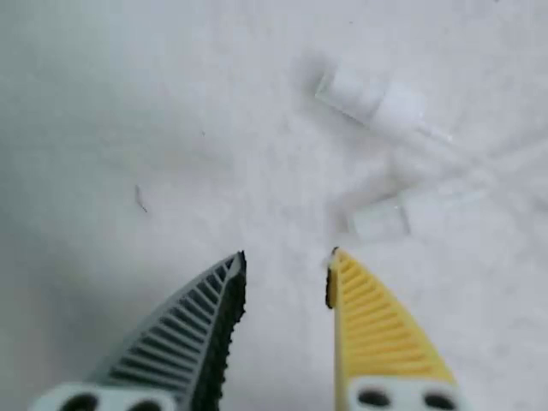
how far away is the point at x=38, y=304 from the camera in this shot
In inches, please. 8.7
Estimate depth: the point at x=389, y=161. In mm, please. 181
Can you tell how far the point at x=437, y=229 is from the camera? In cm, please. 18.4
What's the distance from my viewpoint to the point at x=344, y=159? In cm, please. 18.4
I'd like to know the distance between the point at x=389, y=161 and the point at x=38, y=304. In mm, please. 207
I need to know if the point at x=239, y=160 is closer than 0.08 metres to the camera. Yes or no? No.
